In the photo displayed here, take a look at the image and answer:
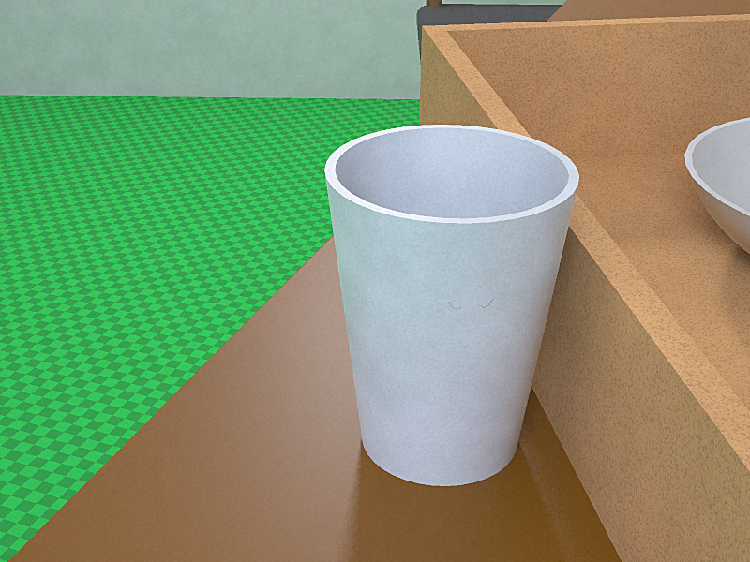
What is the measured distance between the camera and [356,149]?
34.5 cm

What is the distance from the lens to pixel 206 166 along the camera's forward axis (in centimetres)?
244.2

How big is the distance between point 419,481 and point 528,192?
0.099 meters

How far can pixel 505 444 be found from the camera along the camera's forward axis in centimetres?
35.2

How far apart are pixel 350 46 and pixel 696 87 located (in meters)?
2.271

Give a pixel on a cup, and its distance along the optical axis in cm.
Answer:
(446,288), 30.6 cm

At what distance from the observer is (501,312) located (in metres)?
0.314

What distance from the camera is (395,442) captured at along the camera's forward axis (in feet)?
1.136

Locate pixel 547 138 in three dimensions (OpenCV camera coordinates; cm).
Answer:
(9.0, -7.5, 57.8)

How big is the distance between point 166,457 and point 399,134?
0.429 feet

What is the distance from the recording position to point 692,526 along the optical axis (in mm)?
270

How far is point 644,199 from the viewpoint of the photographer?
0.542 m

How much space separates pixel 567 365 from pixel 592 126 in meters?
0.252

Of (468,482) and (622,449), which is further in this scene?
(468,482)

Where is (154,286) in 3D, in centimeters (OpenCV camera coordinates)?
(-39.2, 0.9, 195.4)

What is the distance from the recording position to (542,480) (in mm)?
353

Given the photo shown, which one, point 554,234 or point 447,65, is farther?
point 447,65

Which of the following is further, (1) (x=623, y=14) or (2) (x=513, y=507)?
(1) (x=623, y=14)
